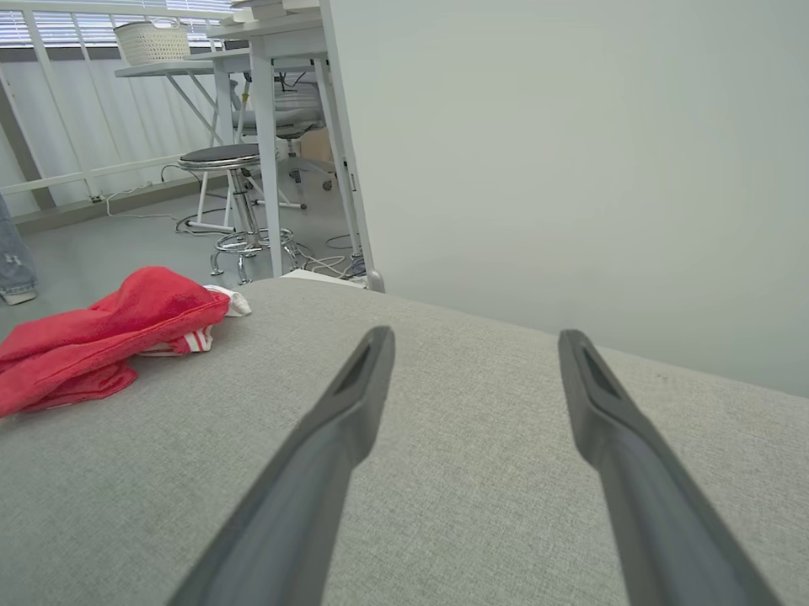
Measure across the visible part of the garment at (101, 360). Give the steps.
Physical size ≈ 8.8 cm
Edges: (78, 310), (116, 391)
Apparent size = √((116 − 78)² + (391 − 310)²) = 89 px
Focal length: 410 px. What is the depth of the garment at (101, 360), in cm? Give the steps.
Depth = focal length × physical size / apparent size = 410 × 8.8 / 89 = 40.5 cm
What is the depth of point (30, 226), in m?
2.278
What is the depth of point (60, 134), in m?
2.337
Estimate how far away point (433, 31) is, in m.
0.614
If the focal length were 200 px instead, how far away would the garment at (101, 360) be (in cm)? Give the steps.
Depth = focal length × physical size / apparent size = 200 × 8.8 / 89 = 19.8 cm
